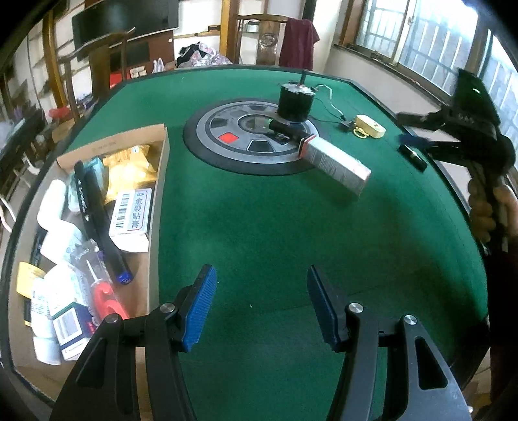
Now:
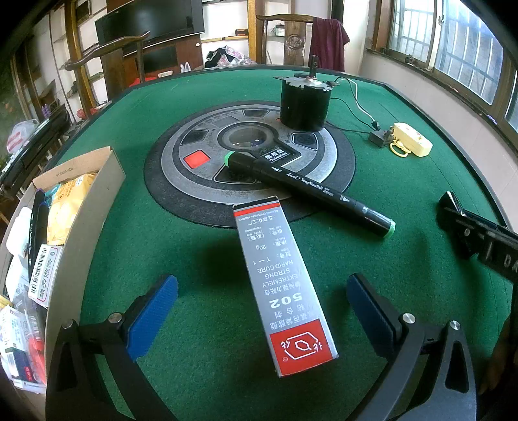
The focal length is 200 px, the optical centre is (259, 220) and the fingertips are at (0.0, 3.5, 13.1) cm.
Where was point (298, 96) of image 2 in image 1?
[294, 99]
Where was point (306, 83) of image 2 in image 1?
[298, 89]
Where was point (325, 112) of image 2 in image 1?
[309, 109]
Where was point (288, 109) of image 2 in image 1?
[285, 107]
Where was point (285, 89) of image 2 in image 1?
[284, 93]
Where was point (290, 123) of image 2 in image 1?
[285, 116]
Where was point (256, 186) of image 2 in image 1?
[276, 154]
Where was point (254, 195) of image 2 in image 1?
[276, 159]
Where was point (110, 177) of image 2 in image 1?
[167, 146]
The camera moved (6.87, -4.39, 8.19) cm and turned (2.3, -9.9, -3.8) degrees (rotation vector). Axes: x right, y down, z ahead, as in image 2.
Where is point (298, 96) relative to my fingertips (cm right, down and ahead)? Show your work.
Match in image 1: (294, 99)
Lens distortion: noticeable, but triangulation still works here
With the camera's turn undone = (294, 99) rotated by (-2.3, 9.9, 3.8) degrees = (338, 108)
Shift in x = 338 - 298 = 40 px
Pixels from centre = 338 - 259 = 79 px
Depth = (focal length * move right - pixels from centre * move ahead) / shift = (200 * 6.87 - 79 * 8.19) / 40 = (1374 - 647.01) / 40 = 726.99 / 40 = 18.2 cm
Right of the camera ~ 4.2 cm
Down from the camera ~ -13.3 cm
From the fingertips = (right, down, depth) - fingertips = (4.2, -13.3, 18.2) - (0.0, 3.5, 13.1) = (4.2, -16.8, 5.1) cm
Between the fingers? no
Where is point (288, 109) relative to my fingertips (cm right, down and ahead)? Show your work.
Match in image 1: (285, 107)
Lens distortion: noticeable, but triangulation still works here
With the camera's turn undone = (285, 107) rotated by (-2.3, 9.9, 3.8) degrees = (328, 116)
Shift in x = 328 - 288 = 40 px
Pixels from centre = 328 - 259 = 69 px
Depth = (focal length * move right - pixels from centre * move ahead) / shift = (200 * 6.87 - 69 * 8.19) / 40 = (1374 - 565.11) / 40 = 808.89 / 40 = 20.2 cm
Right of the camera ~ 3.3 cm
Down from the camera ~ -12.7 cm
From the fingertips = (right, down, depth) - fingertips = (3.3, -12.7, 20.2) - (0.0, 3.5, 13.1) = (3.3, -16.2, 7.1) cm
Between the fingers? no
